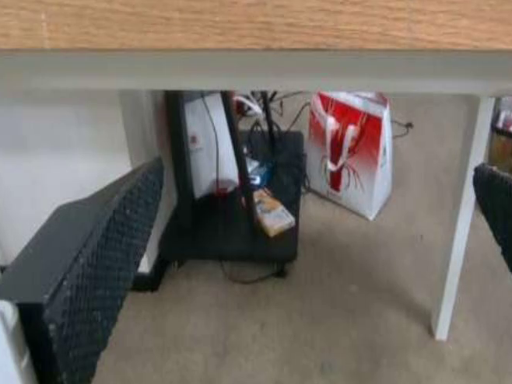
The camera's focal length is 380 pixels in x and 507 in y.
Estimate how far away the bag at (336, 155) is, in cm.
147.1
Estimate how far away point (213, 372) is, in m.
0.956
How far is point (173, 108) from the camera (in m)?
1.132
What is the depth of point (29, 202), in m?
1.102
